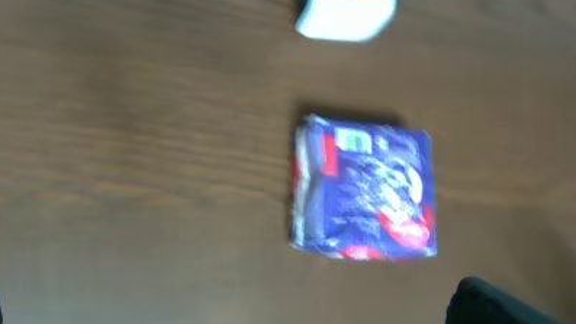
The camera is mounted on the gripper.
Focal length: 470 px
- L/R of the blue wrapper w.r.t. gripper: Right
- the blue wrapper camera depth: 423 millimeters
